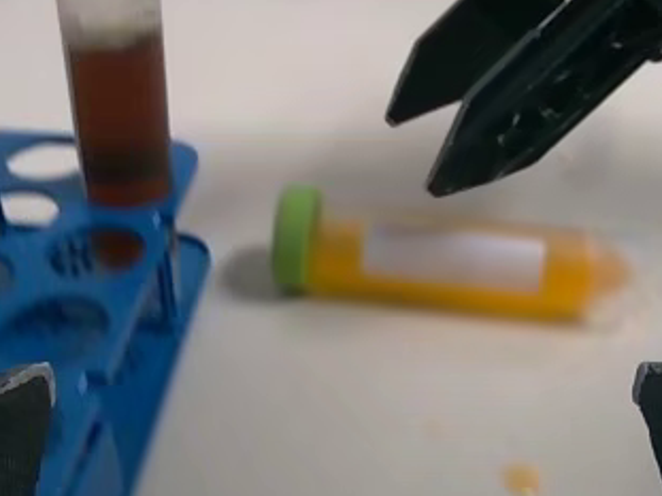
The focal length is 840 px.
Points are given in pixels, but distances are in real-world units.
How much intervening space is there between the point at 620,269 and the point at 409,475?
0.122m

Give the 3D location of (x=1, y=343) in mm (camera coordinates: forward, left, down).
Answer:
(192, 78, 23)

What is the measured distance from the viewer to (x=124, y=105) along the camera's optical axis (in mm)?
232

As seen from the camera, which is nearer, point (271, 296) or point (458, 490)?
point (458, 490)

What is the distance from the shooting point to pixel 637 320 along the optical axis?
273mm

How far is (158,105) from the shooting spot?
9.44 inches

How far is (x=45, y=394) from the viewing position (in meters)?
0.092

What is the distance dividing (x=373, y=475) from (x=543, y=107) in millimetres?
111

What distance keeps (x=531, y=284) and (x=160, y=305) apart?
0.114 m

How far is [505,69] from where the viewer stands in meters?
0.240

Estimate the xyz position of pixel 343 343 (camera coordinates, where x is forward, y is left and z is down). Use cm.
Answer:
(26.1, -0.3, 3.0)

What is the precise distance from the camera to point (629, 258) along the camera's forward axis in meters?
0.302

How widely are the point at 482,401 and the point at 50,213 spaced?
0.488 ft

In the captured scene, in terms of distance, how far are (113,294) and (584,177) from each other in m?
0.211

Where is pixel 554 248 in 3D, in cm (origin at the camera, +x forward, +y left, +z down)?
(26.6, -6.8, 0.1)

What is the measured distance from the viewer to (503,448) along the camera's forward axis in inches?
8.89

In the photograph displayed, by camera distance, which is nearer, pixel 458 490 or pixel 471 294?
pixel 458 490

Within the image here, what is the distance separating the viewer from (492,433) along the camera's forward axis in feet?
0.756

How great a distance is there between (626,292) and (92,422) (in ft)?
0.607

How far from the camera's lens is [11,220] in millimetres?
261
